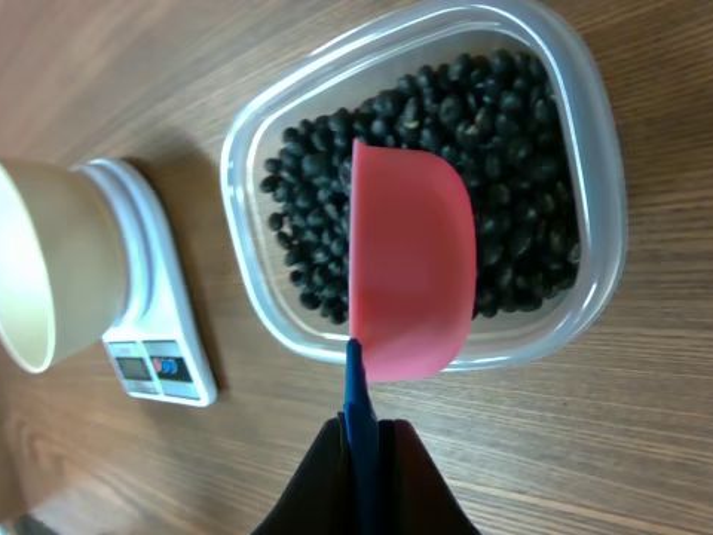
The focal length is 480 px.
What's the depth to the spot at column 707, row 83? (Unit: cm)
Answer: Roughly 16.0 cm.
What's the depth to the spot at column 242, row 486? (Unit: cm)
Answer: Roughly 42.4 cm.
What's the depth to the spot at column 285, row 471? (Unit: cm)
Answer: Roughly 37.6 cm.
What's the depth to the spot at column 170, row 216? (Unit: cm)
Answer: Roughly 39.7 cm.
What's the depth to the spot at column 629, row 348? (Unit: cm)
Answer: Roughly 19.5 cm.
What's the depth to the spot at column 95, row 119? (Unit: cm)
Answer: Roughly 44.3 cm.
